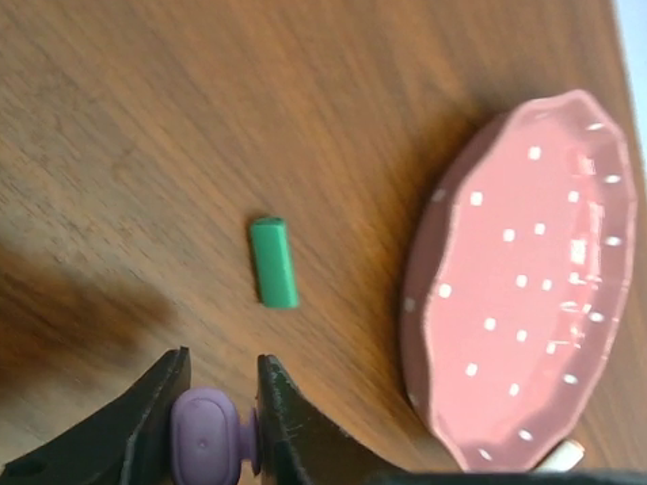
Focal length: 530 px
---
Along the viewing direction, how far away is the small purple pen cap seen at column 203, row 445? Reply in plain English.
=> I'd say 11.0 centimetres.
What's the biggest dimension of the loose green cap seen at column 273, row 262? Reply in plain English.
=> around 3.2 centimetres
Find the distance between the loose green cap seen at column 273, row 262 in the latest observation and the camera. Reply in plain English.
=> Somewhere near 17.8 centimetres.
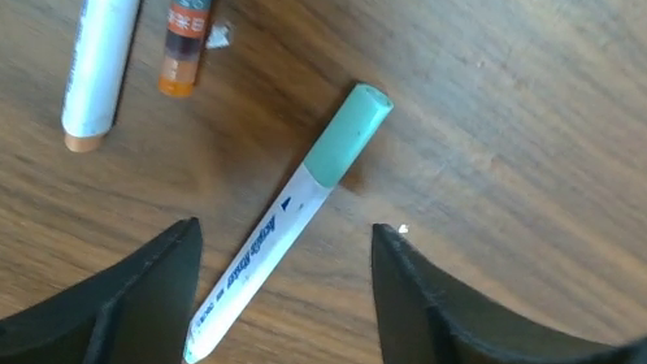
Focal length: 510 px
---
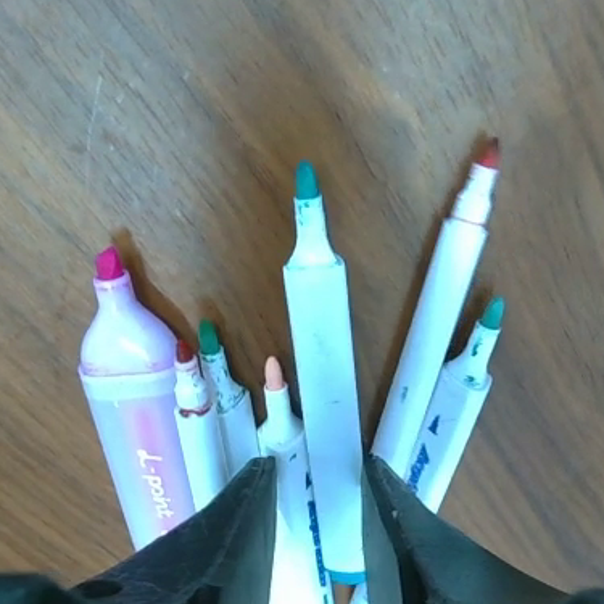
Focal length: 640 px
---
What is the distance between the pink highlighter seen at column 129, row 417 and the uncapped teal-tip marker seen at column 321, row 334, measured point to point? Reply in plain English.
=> Looks like 4.7 centimetres.
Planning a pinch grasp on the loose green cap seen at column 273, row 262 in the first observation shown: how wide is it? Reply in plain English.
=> Something like 1.3 centimetres.
